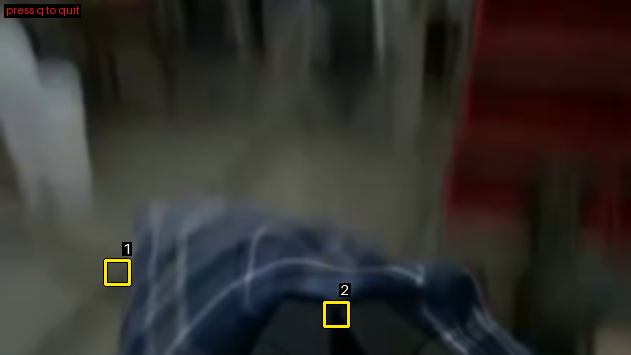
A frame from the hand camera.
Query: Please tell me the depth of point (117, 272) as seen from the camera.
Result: About 201.0 centimeters
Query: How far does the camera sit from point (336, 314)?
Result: About 8.6 centimeters
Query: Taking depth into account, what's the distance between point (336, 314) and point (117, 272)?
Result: About 211.7 centimeters
